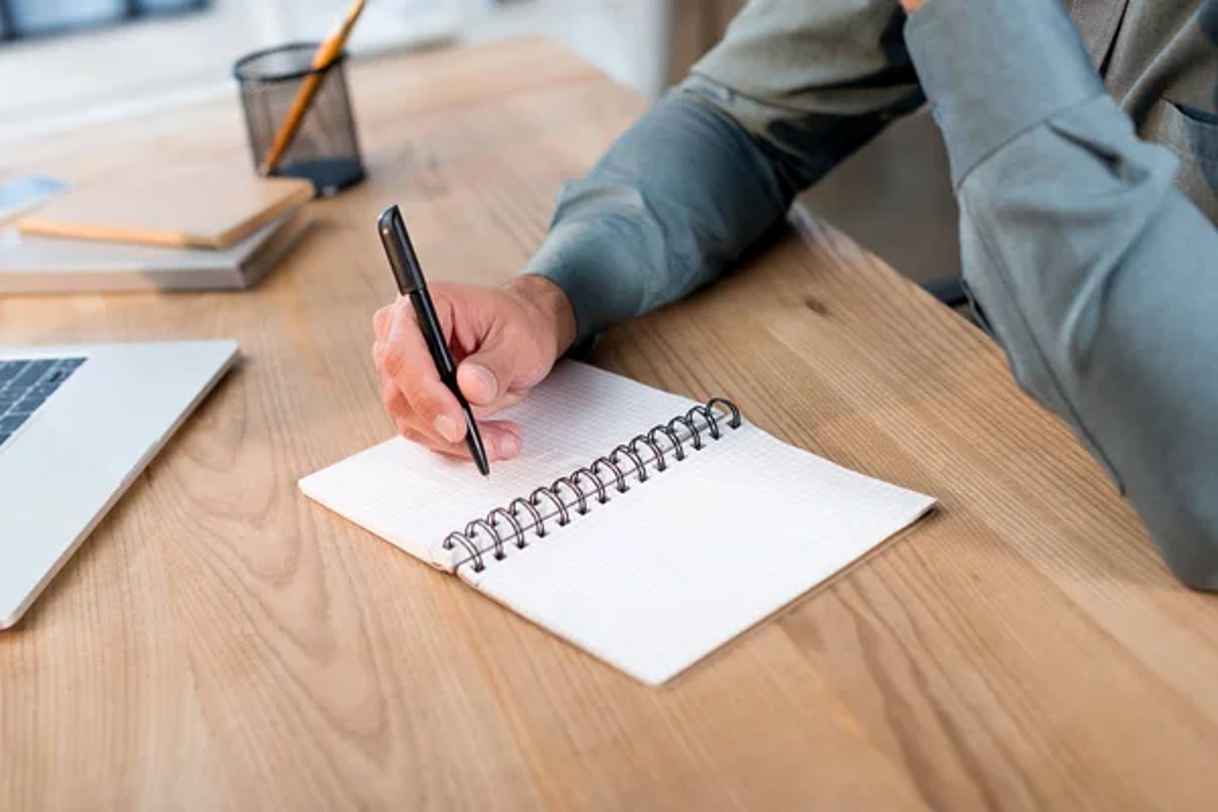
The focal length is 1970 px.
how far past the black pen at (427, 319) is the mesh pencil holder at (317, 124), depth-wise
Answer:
Depth difference is 396 millimetres.
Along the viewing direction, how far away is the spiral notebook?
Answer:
I'd estimate 904 millimetres.
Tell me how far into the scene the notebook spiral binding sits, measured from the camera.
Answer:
Close to 932 millimetres.
